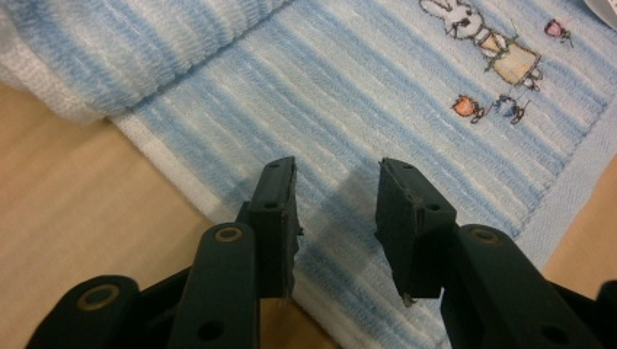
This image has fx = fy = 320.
The 3D distance between the surface at (379, 98) and the surface at (376, 42) comes to 2.6 cm.
The distance from the surface at (236, 114) to the surface at (531, 234) is 12.1 cm.
The estimated depth of the surface at (376, 42) from the camera is 13.5 cm.
The distance between the lens and the surface at (379, 98) is 12.9 cm.
The distance separating the surface at (313, 131) and the surface at (261, 130) is roughly 2.0 cm.
The camera is separated from the surface at (261, 130) by 12.0 cm.
The surface at (313, 131) appears at a camera distance of 12.2 cm.
